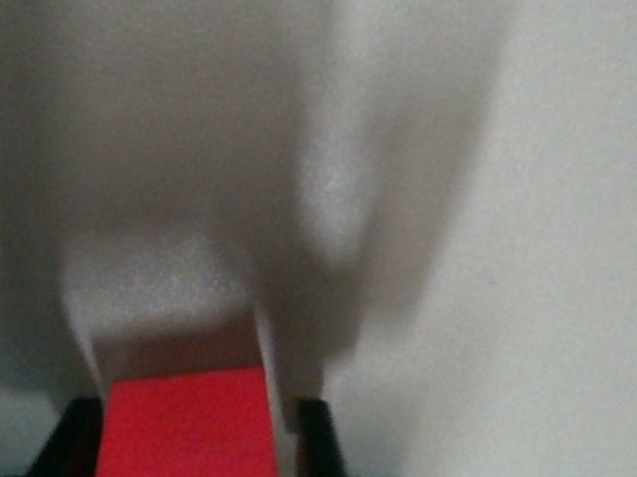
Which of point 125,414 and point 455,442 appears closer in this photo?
point 125,414

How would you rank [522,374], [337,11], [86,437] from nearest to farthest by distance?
1. [337,11]
2. [86,437]
3. [522,374]

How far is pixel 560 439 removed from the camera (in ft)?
0.574

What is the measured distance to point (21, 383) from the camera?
0.482 feet

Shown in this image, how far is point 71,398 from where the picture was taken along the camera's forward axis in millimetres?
151

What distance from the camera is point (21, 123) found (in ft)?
0.382

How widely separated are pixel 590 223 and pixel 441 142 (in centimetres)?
3.8

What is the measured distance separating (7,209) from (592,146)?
11.2cm

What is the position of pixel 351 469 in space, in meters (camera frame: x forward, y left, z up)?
(0.172, -0.008, -0.057)

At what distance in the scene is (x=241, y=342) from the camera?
148 millimetres

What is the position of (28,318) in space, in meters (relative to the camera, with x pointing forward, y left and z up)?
(0.138, 0.061, -0.017)

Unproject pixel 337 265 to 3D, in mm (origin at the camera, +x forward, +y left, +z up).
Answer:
(141, -4, -5)

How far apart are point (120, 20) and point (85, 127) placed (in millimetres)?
21

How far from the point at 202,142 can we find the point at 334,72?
0.088 ft

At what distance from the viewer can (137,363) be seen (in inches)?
5.81

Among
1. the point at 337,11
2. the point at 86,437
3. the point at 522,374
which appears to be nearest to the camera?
the point at 337,11

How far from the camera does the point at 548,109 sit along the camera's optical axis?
129mm

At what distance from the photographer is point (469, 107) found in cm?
12.7

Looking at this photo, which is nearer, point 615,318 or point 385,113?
point 385,113

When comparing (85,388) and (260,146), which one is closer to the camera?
(260,146)

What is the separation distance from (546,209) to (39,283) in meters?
0.103

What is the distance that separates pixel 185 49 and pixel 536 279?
8.7cm

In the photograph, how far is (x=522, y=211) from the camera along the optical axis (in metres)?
0.140
